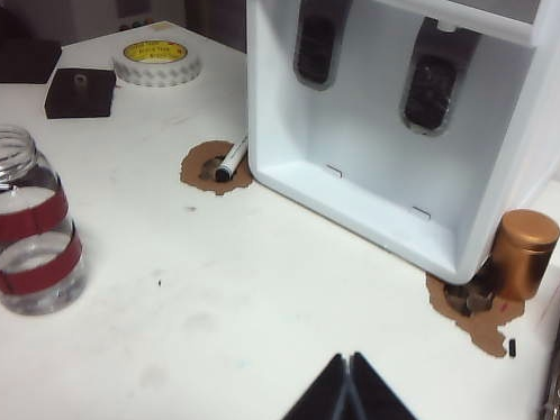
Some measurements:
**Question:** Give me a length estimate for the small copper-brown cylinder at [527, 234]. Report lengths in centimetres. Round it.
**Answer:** 8 cm

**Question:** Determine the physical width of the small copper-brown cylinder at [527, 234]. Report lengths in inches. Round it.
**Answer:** 2 in

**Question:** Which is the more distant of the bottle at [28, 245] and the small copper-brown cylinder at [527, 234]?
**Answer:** The small copper-brown cylinder

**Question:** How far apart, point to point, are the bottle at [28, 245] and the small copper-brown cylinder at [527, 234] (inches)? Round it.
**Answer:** 14 in

